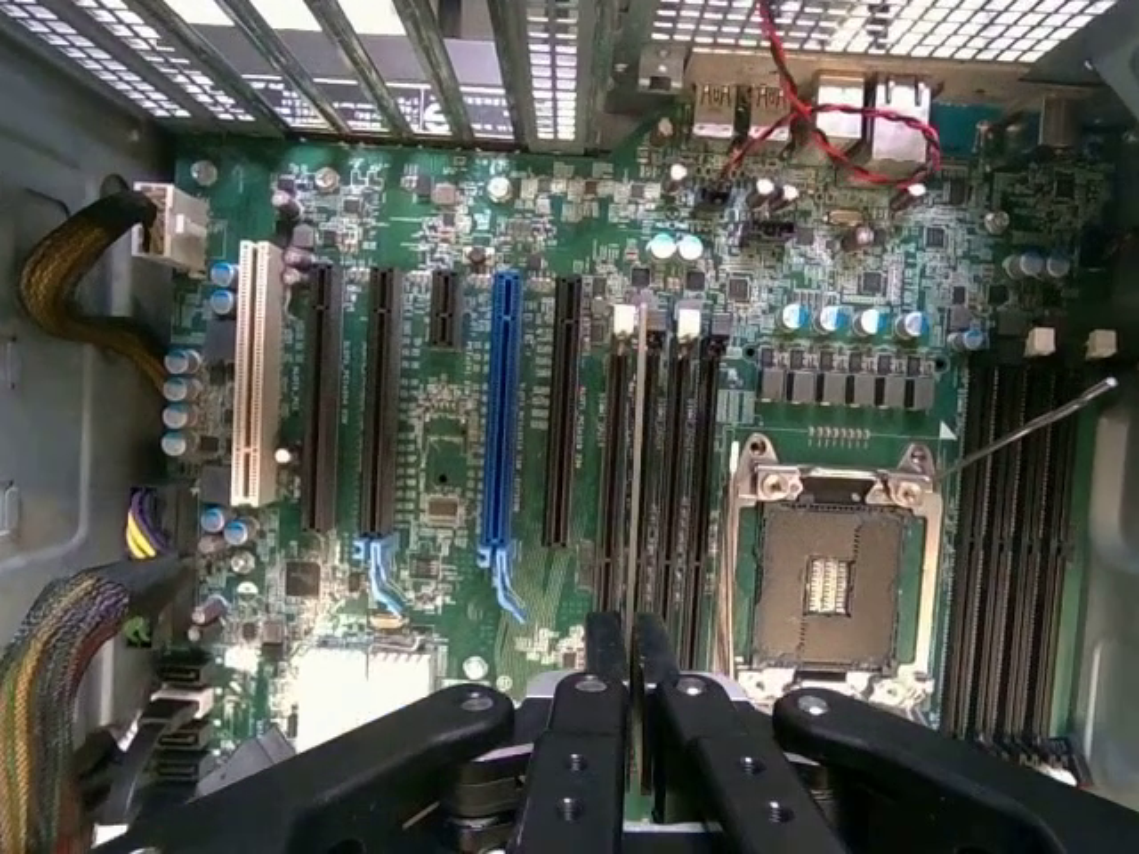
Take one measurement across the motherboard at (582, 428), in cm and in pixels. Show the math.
Physical span ≈ 27.1 cm
Edges: (164, 445), (968, 413)
Apparent span = √((968 − 164)² + (445 − 413)²) = 805 px
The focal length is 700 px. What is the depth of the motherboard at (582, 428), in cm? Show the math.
Depth = focal length × physical span ÷ apparent span = 700 × 27.1 ÷ 805 = 23.6 cm
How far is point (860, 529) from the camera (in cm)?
24.1
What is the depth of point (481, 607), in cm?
24.2
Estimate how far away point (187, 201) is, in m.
0.219
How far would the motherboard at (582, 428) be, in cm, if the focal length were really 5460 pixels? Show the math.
Depth = focal length × physical span ÷ apparent span = 5460 × 27.1 ÷ 805 = 183.8 cm
